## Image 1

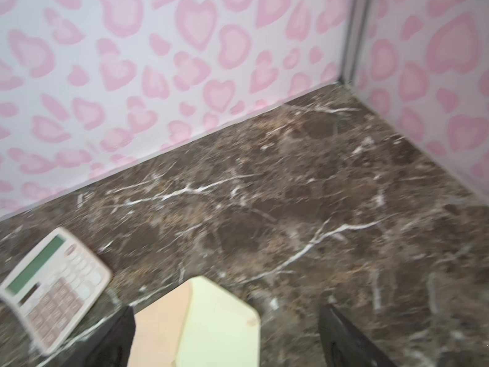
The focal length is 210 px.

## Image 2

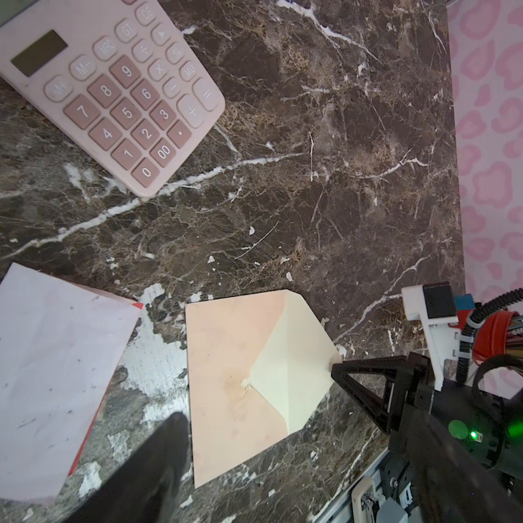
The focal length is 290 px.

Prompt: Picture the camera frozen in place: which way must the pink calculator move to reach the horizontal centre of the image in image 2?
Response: Right

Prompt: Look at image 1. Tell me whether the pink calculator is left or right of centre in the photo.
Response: Left

